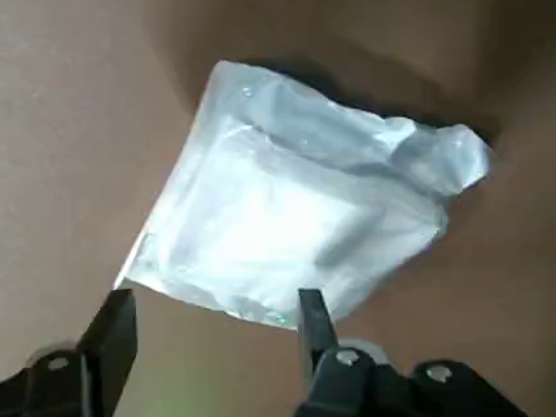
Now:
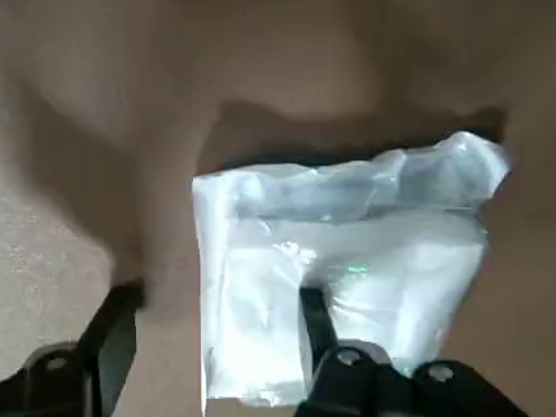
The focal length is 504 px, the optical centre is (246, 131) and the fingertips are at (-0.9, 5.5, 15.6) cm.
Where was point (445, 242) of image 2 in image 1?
[409, 215]
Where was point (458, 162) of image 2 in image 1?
[449, 150]
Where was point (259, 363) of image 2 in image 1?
[194, 267]
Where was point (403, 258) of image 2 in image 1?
[367, 216]
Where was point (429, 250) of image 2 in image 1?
[393, 217]
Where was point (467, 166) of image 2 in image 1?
[454, 156]
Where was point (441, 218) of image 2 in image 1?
[414, 193]
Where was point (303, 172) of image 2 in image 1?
[321, 101]
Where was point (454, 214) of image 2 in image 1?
[426, 194]
